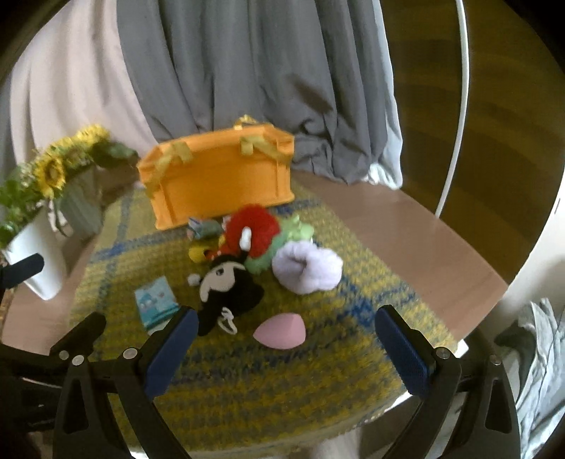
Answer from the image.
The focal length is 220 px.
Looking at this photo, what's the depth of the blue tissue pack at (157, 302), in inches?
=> I'd say 8.7 inches.
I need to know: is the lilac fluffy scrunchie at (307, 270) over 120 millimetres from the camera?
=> yes
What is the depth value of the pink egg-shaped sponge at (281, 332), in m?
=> It's 0.202 metres away.
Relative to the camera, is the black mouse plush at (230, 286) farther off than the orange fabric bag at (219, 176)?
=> no
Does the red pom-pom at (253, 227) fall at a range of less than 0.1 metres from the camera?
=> no
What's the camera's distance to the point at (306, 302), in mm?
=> Its depth is about 260 millimetres.
